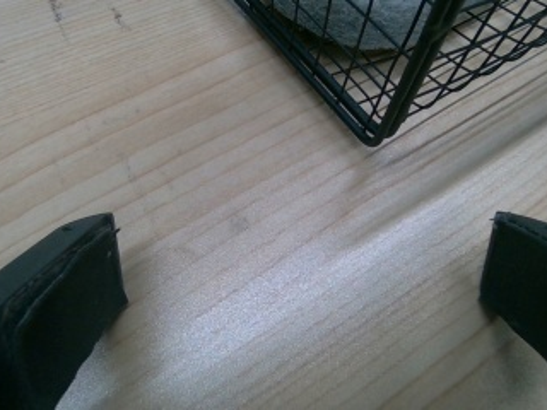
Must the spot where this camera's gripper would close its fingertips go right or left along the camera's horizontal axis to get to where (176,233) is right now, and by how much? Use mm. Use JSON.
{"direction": "left", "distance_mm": 34}

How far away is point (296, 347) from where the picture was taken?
0.093m

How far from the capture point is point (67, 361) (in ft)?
0.213

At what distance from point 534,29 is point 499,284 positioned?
0.117 m

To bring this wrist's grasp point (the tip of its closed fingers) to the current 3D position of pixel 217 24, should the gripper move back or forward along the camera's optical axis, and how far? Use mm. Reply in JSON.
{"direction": "forward", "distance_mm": 32}

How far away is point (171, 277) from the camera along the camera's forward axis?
0.100 metres

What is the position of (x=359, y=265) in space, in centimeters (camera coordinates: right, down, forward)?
(2.4, 1.7, 10.3)

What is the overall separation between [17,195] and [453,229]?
130 millimetres

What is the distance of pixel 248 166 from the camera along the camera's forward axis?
0.116 m

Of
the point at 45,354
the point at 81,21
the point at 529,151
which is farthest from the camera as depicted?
the point at 81,21

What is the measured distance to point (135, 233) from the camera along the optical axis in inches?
4.13

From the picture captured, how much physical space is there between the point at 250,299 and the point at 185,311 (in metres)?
0.017

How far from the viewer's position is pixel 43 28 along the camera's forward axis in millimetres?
142

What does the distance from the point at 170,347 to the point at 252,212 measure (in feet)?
0.140

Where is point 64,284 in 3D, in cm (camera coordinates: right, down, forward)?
(-3.7, 1.4, 6.3)

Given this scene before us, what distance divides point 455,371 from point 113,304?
0.085 meters

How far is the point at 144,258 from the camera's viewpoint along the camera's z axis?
0.334 ft

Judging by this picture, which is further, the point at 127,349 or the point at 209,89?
the point at 209,89

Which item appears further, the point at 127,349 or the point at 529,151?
the point at 529,151

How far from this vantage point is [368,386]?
0.090 m

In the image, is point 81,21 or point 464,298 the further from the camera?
point 81,21

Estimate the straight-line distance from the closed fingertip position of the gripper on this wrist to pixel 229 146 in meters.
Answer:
0.033

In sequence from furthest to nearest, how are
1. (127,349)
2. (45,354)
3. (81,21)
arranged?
1. (81,21)
2. (127,349)
3. (45,354)

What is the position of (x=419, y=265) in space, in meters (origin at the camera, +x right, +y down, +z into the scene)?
(0.040, 0.017, 0.104)

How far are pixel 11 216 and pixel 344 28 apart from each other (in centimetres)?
12.0

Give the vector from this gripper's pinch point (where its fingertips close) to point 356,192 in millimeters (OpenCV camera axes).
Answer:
(19, -10, 0)

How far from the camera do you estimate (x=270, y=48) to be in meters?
0.139
